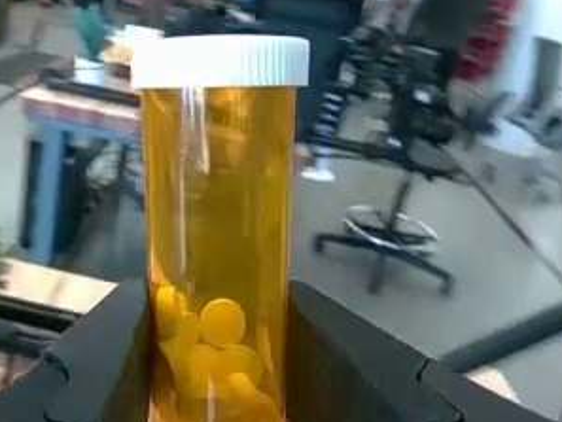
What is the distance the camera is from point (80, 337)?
77 mm

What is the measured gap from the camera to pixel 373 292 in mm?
2799

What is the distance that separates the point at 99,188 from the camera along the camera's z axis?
2.427m

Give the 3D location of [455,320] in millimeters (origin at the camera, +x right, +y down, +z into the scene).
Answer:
(702, 454, 2717)

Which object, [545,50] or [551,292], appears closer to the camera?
[551,292]

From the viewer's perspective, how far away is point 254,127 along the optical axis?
0.290 ft

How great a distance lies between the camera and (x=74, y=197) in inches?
76.39

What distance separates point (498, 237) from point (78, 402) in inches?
155.26

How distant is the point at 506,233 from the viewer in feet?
12.827

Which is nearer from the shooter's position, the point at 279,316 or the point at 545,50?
the point at 279,316

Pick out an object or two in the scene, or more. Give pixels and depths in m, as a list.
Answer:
- orange bottle [216, 239]: 0.090 m

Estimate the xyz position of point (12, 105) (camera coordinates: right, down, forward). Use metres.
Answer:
(-1.790, -0.711, 3.844)

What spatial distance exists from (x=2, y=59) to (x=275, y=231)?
528.7 centimetres

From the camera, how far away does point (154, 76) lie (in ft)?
0.282

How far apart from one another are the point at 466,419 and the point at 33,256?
5.921 feet

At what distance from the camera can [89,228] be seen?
7.717 feet

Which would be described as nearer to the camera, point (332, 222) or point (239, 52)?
point (239, 52)
